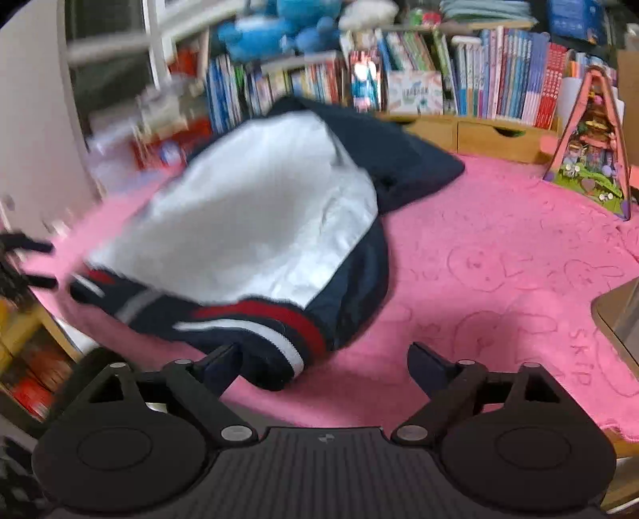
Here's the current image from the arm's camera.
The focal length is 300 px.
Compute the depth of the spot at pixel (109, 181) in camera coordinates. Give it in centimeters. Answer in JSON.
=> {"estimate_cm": 73.9}
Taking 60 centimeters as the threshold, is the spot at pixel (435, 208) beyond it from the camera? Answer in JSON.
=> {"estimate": false}
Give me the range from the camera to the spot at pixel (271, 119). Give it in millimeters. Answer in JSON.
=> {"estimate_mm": 456}
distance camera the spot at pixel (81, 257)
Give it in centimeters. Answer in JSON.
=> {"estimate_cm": 38.1}
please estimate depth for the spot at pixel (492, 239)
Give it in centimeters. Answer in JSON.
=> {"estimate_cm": 29.4}
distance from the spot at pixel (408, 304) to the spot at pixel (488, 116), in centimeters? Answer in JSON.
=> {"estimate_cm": 53.0}
